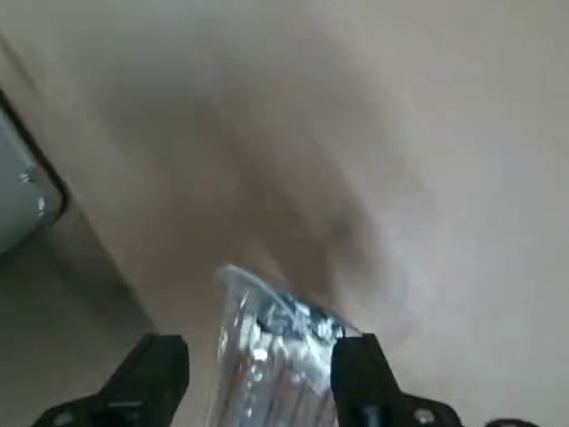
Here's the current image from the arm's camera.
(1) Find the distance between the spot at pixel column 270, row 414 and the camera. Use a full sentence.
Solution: From the viewpoint of this photo, the spot at pixel column 270, row 414 is 0.217m away.
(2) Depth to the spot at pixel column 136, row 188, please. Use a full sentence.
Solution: Relative to the camera, the spot at pixel column 136, row 188 sits at a depth of 0.204m.
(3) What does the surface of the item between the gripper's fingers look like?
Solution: It is see-through and shiny, with lengthwise streaks and bright reflections.
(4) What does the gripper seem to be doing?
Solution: It seems to be picking up or holding a clear, shiny item between its fingers.
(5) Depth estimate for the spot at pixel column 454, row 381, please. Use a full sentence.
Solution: The spot at pixel column 454, row 381 is at a depth of 0.209m.
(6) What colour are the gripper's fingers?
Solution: Black
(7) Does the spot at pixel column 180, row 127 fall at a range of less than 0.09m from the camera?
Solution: no
